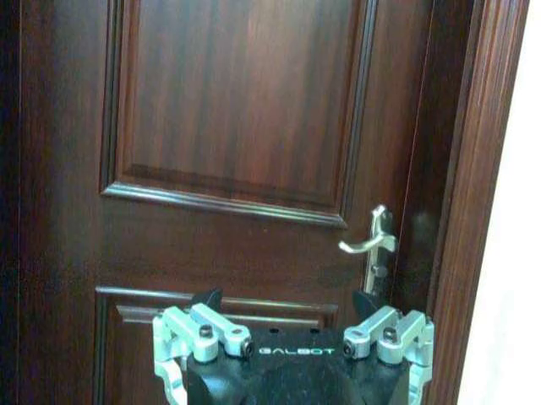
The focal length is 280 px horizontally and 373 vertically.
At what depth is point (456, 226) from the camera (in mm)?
459

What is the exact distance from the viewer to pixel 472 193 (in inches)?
17.87

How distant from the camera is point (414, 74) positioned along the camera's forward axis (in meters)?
0.538

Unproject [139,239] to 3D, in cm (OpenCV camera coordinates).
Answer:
(-24.1, 4.7, 48.2)

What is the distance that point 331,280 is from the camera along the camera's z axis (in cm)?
55.1

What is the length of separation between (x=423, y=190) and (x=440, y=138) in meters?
0.074

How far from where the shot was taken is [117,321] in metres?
0.489

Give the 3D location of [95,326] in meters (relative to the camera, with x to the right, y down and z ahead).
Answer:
(-0.320, 0.163, 0.484)

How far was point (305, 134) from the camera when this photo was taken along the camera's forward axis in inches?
20.27

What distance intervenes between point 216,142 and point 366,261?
1.120 feet

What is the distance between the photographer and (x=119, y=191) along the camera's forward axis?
467 mm

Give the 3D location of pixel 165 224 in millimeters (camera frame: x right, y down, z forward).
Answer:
(-196, 27, 486)

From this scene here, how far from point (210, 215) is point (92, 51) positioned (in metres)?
0.272

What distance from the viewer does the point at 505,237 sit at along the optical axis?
500 millimetres

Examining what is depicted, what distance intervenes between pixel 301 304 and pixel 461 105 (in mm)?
384

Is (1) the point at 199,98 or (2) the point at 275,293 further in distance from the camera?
(2) the point at 275,293

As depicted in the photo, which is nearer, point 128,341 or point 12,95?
point 12,95

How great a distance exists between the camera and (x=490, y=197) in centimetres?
45.4

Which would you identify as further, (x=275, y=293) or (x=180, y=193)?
(x=275, y=293)

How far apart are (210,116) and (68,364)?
0.415 meters

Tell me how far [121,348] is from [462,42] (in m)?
0.717
